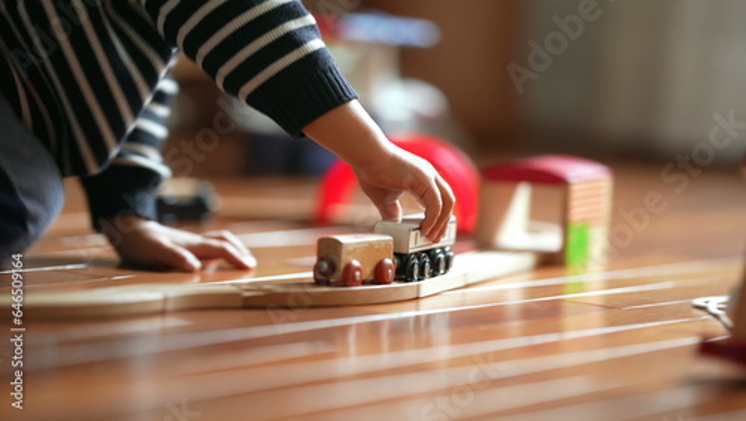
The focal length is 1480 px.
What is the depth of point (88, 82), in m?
1.168
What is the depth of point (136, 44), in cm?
117.7
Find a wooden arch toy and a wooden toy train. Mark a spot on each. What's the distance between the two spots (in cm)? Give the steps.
Wooden arch toy: at (424, 150), depth ≈ 155.9 cm
Wooden toy train: at (384, 254), depth ≈ 117.5 cm
Gap in the image plane ≈ 10.9 cm
Depth gap = 155.9 − 117.5 = 38.4 cm
Total distance = √(gap in the image plane² + depth gap²) = √(10.9² + 38.4²) = 39.9 cm
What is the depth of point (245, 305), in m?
1.136
